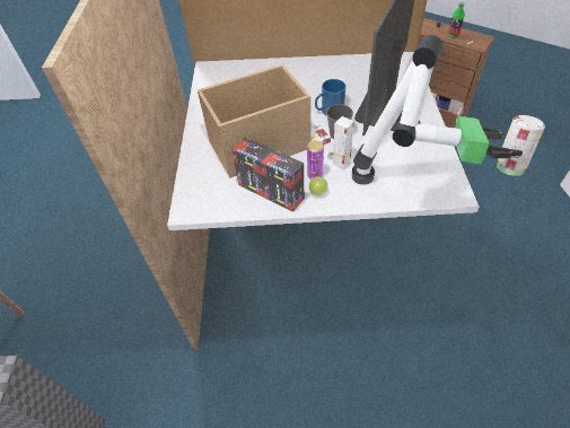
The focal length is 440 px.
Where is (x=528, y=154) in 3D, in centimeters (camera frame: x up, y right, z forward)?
(14.6, 59.4, 103.4)

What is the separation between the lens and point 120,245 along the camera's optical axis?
2.437m

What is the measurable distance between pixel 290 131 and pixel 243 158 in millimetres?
210

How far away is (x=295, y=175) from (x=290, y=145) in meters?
0.251

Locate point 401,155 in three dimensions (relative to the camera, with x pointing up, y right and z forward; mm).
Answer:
(200, 396, 1465)

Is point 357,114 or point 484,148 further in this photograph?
point 357,114

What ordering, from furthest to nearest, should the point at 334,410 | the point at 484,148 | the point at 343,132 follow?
the point at 334,410 → the point at 343,132 → the point at 484,148

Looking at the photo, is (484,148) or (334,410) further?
(334,410)

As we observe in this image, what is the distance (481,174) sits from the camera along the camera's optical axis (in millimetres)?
2632

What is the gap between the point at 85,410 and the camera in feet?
5.605

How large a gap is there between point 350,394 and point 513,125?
4.400 ft

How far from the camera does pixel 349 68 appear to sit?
1793mm

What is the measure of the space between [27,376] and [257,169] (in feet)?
3.024

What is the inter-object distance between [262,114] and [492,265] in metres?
1.587

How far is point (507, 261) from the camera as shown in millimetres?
2251

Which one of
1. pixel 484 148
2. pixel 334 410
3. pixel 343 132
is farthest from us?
pixel 334 410

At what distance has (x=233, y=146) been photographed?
1.340 metres

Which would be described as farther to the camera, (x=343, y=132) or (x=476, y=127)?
(x=343, y=132)

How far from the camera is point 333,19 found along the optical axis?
1729 mm

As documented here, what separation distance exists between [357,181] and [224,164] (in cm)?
43.7

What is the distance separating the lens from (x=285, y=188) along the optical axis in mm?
1267

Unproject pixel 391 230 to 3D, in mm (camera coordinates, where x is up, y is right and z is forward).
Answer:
(-93, 588, 2407)

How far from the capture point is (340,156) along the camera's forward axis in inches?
55.01
